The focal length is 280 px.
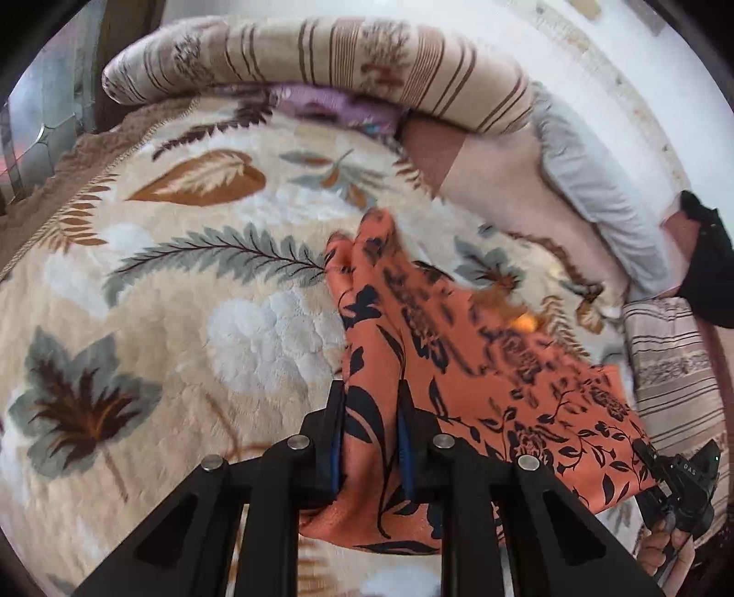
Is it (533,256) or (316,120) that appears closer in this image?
(316,120)

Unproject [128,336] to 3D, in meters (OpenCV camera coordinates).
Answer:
(-0.182, 0.017, 0.159)

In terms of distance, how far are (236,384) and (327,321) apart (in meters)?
0.096

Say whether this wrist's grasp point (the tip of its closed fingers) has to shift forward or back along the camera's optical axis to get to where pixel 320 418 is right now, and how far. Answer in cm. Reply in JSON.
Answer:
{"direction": "back", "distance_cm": 4.4}

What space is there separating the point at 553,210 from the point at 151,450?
0.684m

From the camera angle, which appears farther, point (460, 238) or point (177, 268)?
point (460, 238)

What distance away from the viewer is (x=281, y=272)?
0.815ft

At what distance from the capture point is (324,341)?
0.233 meters

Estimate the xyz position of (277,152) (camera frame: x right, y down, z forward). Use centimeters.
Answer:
(-12.4, -22.7, 33.4)

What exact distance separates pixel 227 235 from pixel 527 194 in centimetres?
51.6

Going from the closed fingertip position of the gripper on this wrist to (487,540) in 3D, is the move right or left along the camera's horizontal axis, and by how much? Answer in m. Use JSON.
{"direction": "right", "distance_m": 0.025}

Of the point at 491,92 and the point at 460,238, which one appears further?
the point at 460,238

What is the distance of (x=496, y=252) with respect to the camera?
0.428 m

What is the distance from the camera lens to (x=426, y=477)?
0.064m

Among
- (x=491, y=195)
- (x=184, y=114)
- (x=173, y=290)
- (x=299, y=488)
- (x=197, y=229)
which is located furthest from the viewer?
(x=491, y=195)

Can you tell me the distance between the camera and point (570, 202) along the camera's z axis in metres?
0.398

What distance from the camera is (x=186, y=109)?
0.304 meters

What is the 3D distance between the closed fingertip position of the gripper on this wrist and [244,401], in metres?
0.103

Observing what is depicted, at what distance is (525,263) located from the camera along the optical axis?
1.478ft

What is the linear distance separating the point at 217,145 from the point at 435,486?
0.424m

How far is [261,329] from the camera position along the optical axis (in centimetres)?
21.4

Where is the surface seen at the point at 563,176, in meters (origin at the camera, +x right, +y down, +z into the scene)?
(0.342, -0.241, 0.356)

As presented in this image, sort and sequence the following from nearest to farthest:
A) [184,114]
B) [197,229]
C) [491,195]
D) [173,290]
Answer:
[173,290]
[197,229]
[184,114]
[491,195]

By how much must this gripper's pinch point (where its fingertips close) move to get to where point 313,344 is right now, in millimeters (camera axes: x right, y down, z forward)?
(-43, -11, 97)

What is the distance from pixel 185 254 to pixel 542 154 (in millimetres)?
560

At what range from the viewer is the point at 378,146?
40.6 cm

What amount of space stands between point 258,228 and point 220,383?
158 millimetres
